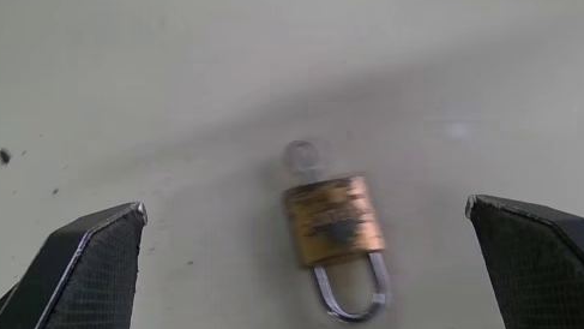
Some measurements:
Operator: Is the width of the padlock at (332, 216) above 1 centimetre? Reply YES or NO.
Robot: YES
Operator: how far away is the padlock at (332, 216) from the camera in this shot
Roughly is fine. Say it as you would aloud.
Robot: twelve centimetres
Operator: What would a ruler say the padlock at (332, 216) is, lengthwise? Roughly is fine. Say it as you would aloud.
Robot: five centimetres
